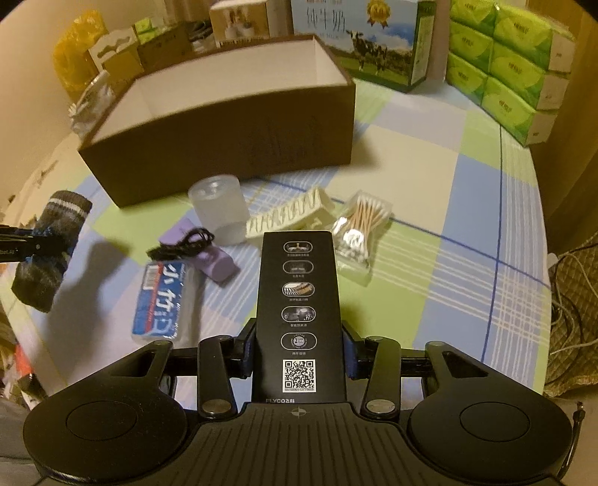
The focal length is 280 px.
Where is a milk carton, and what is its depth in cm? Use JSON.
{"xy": [358, 40], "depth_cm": 40.5}
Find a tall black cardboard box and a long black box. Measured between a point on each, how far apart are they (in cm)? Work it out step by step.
Tall black cardboard box: at (299, 318), depth ≈ 11.8 cm
Long black box: at (296, 298), depth ≈ 12.4 cm
Offset across the image ≈ 0.8 cm
Depth offset = 12.4 − 11.8 = 0.6 cm
Distance = √(offset across the image² + depth offset²) = √(0.8² + 0.6²) = 1.0 cm
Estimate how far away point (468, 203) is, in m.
0.301
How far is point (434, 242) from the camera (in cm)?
27.7
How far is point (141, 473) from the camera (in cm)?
3.2
